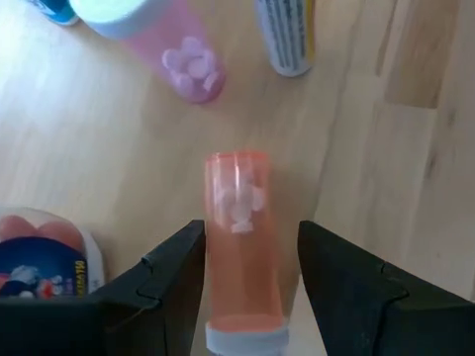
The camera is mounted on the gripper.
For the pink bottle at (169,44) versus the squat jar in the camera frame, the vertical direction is up.
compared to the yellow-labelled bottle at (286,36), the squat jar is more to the left in this shot.
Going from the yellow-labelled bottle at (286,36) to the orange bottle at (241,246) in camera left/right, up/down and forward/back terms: 13 mm left, 64 mm down and 9 mm forward.
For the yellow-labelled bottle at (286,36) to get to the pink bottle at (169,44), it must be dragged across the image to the left.
